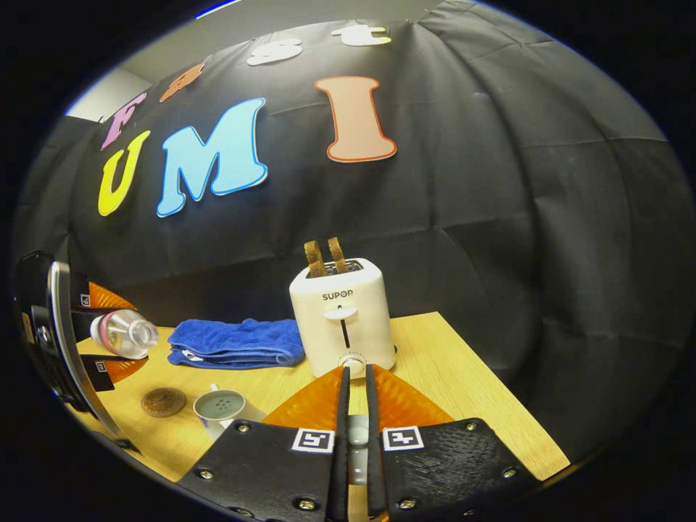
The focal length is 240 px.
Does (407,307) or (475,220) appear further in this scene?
(407,307)

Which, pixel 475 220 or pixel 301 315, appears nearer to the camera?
pixel 301 315

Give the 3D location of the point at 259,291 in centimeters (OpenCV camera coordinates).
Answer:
(-20.1, 7.9, 49.9)

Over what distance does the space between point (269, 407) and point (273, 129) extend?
0.616 meters

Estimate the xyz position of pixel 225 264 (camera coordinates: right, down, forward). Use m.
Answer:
(-0.284, 0.009, 0.487)

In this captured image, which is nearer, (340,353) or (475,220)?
(340,353)

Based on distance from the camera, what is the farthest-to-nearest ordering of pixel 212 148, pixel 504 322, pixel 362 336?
pixel 212 148 > pixel 504 322 > pixel 362 336

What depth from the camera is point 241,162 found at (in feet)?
1.490

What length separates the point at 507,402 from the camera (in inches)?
6.46

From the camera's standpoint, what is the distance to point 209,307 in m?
0.501

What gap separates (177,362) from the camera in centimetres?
32.4

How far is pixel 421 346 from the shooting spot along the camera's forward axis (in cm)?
34.9

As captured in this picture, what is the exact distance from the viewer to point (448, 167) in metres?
0.450

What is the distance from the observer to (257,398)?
0.251 metres

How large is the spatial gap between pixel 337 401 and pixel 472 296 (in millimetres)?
454

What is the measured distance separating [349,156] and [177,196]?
0.447 m

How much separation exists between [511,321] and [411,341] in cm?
24.4

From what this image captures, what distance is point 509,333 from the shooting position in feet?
1.313

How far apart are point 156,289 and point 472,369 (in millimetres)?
761

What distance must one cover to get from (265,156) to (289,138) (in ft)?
0.245

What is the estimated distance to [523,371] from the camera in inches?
14.65

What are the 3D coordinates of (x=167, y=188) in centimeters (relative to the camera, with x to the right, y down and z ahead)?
(-48.7, -22.6, 45.6)

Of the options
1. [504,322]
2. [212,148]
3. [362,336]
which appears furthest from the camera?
[212,148]
